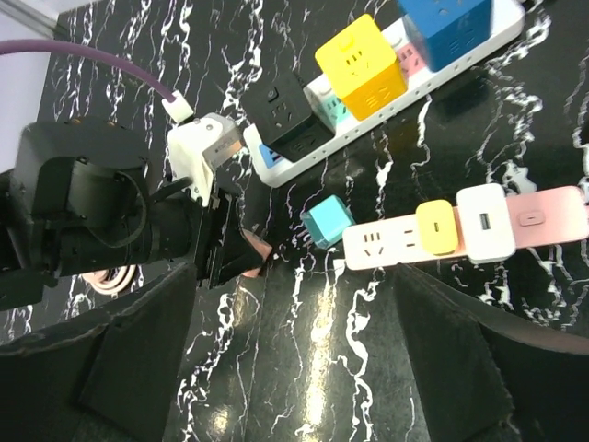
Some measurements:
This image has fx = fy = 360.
Q: To crop this photo so the pink power strip stays in but the yellow plug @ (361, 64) is cut off, which side should I trim from, right or left?
A: left
Q: Scanning the photo from left to right, which object comes up first: the yellow plug or the pink power strip?
A: the yellow plug
